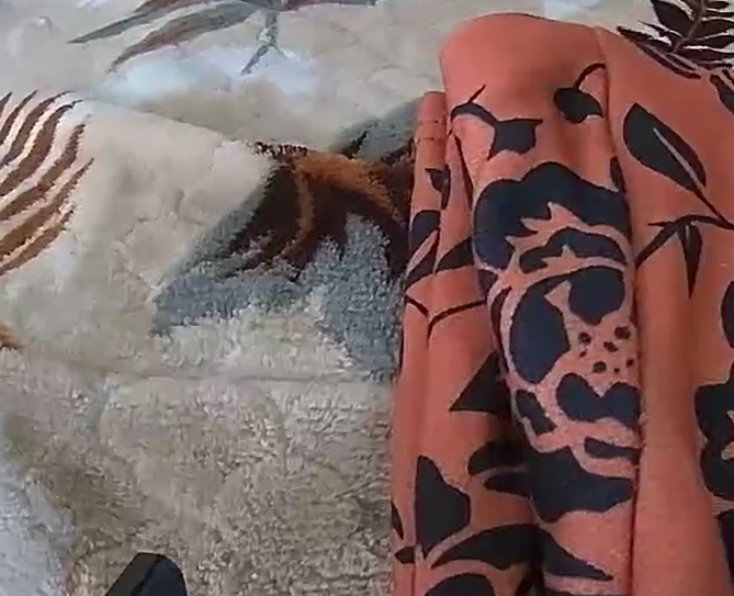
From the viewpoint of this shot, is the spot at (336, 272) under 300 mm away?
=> Yes.
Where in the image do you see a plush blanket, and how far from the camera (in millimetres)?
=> (14, 383), 151 mm
